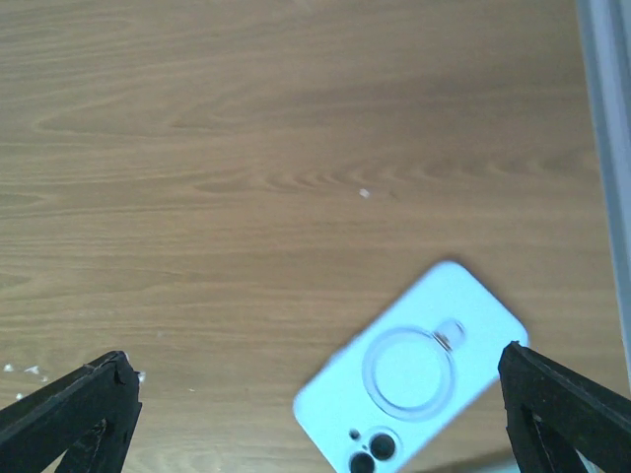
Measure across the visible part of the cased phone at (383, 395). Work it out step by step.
True size ≈ 15.0 cm
Edges: (322, 453), (492, 296)
Apparent size = √((492 - 322)² + (453 - 296)²) = 231 px
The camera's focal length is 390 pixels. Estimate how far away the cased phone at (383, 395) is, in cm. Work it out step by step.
Distance from the camera = focal length · true size / apparent size = 390 · 15.0 / 231 = 25.3 cm
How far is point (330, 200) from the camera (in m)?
0.288
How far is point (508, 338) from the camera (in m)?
0.241
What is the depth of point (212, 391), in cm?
28.0
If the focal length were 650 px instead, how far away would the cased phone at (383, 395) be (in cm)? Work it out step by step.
Distance from the camera = focal length · true size / apparent size = 650 · 15.0 / 231 = 42.2 cm
